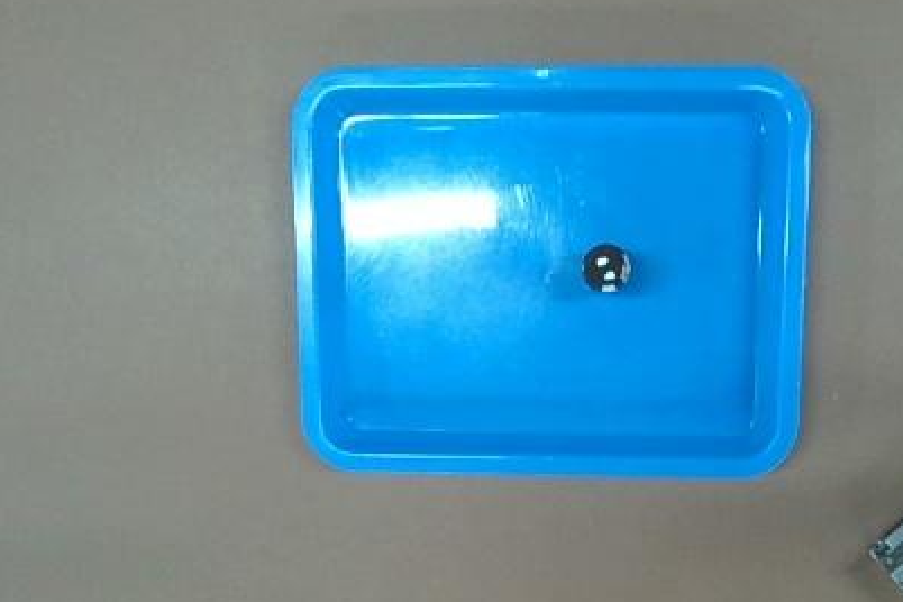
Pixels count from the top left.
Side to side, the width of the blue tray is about 331mm.
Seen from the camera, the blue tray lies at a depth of 589mm.
